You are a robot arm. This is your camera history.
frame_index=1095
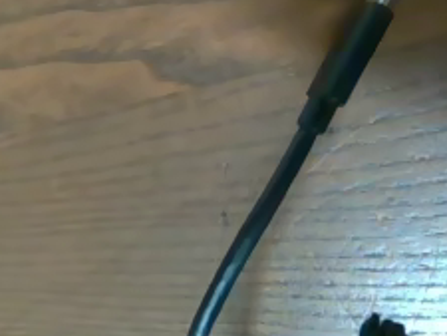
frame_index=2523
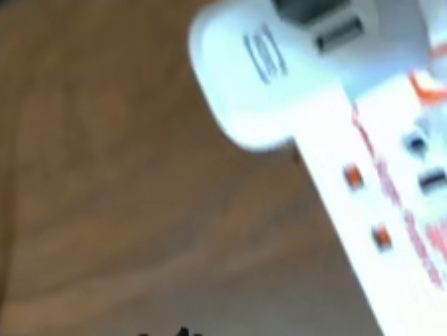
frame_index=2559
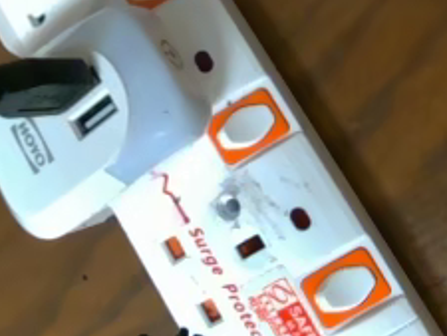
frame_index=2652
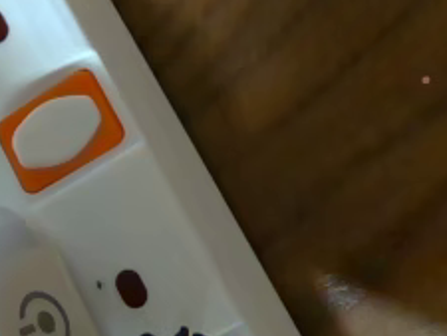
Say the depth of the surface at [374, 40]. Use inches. 4.5
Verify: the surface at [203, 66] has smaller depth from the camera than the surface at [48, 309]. No.
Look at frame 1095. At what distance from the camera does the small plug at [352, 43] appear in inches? 5.7
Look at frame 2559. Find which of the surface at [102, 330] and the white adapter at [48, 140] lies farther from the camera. surface at [102, 330]
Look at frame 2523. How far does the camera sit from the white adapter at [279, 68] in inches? 7.7
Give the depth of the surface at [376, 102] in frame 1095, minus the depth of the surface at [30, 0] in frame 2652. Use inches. 1.5
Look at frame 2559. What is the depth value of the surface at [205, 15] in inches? 7.7
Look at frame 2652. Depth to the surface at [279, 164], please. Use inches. 4.8
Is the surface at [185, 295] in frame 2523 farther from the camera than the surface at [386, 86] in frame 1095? Yes.
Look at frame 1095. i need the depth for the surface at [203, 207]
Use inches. 7.1
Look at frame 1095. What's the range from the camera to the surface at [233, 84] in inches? 6.6
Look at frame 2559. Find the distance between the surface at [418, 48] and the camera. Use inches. 7.8
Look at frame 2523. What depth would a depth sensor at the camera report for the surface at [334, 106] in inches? 7.7
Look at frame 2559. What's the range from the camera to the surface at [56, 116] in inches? 6.8
